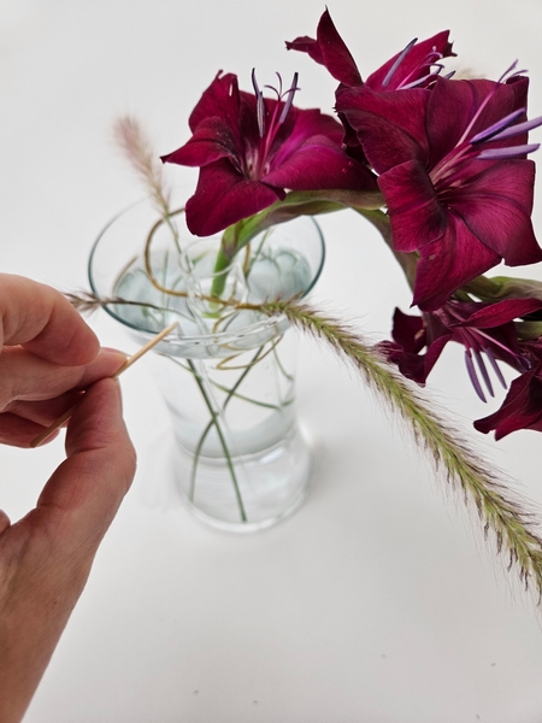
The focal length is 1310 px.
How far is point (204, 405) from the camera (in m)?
0.699
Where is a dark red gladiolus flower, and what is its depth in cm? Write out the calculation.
Position in the image: (259, 153)
Edges: (165, 160), (363, 165)
Apparent span = √((363 - 165)² + (165 - 160)²) = 198 px
Physical span ≈ 8.2 cm
Depth = focal length × physical span / apparent span = 1310 × 8.2 / 198 = 54.3 cm
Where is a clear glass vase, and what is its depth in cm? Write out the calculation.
Position in the image: (219, 356)
Edges: (176, 213), (270, 524)
Apparent span = √((270 - 176)² + (524 - 213)²) = 325 px
Physical span ≈ 16.9 cm
Depth = focal length × physical span / apparent span = 1310 × 16.9 / 325 = 68.1 cm
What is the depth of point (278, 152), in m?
0.568
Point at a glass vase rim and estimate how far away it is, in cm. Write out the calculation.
Position in the image: (202, 336)
Edges: (87, 274), (306, 295)
Apparent span = √((306 - 87)² + (295 - 274)²) = 220 px
Physical span ≈ 10.2 cm
Depth = focal length × physical span / apparent span = 1310 × 10.2 / 220 = 60.7 cm
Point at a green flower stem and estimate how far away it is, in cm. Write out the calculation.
Position in the image: (286, 215)
Edges: (218, 253), (378, 192)
Apparent span = √((378 - 218)² + (253 - 192)²) = 171 px
Physical span ≈ 7.4 cm
Depth = focal length × physical span / apparent span = 1310 × 7.4 / 171 = 56.7 cm
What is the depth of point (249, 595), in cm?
73.2
